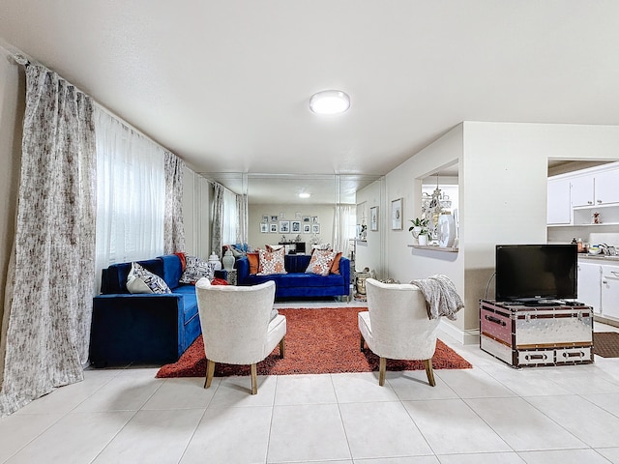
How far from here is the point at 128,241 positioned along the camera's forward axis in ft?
11.4

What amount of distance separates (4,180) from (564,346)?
4.83 m

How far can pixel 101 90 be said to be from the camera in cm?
260

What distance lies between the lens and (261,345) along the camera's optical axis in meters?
2.33

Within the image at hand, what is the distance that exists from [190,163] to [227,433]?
469 centimetres

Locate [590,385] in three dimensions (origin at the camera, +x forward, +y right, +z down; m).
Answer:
(2.42, 2.29, 1.25)

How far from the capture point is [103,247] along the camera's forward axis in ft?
10.1

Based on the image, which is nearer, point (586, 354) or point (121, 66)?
point (121, 66)

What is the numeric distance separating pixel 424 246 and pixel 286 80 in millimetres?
2859

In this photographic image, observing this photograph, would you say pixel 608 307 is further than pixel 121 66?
Yes

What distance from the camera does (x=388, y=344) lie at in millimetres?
2391

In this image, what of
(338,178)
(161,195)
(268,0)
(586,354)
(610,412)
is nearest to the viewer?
(268,0)

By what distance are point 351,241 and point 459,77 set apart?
6548mm

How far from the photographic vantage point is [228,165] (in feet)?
18.2

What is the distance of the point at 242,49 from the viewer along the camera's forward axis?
2.00 meters

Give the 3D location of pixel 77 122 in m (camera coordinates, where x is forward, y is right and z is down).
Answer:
(2.51, -1.96, -0.93)

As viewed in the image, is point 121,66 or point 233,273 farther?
point 233,273

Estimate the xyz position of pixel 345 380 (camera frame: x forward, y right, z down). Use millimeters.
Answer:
(2490, 304, 1244)

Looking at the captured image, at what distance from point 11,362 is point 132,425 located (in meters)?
0.97

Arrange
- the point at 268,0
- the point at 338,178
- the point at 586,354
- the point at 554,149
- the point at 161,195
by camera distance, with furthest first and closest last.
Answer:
the point at 338,178 → the point at 161,195 → the point at 554,149 → the point at 586,354 → the point at 268,0

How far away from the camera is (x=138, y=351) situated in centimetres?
272

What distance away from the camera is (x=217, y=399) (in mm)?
2195

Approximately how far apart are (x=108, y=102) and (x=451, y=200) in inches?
249
